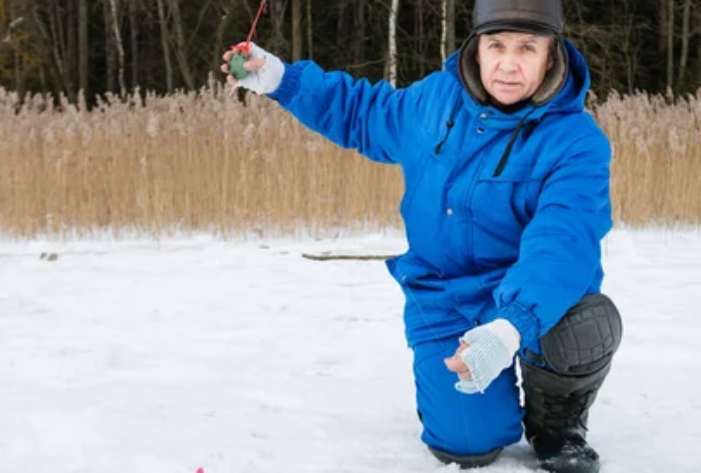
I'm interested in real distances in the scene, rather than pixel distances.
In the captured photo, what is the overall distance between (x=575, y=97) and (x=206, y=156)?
3.84 meters

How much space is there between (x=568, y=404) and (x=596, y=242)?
0.44m

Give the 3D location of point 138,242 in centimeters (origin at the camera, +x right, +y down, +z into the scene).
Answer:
(-131, 4, 549)

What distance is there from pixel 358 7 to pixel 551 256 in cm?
1572

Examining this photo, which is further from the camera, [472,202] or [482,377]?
[472,202]

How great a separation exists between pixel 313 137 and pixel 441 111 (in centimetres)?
373

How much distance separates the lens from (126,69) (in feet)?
68.2

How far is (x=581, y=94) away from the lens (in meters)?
2.09

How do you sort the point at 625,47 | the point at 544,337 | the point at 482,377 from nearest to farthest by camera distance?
1. the point at 482,377
2. the point at 544,337
3. the point at 625,47

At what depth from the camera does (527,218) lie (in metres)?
2.07

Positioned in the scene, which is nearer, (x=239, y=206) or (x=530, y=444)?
(x=530, y=444)

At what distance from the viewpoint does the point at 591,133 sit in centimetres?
205

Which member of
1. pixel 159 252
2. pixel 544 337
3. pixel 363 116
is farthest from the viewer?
pixel 159 252

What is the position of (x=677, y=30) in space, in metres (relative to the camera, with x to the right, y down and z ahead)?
(6.81, -4.30, 18.51)

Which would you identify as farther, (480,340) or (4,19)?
(4,19)

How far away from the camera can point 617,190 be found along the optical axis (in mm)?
5936

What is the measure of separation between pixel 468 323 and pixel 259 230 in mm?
3654

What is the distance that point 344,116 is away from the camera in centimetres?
244

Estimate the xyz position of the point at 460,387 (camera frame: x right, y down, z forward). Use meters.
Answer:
(0.20, 0.28, 1.65)

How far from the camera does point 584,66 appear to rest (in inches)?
82.7

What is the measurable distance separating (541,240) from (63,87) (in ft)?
57.3

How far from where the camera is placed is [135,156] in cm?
573

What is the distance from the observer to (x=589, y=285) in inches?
81.9
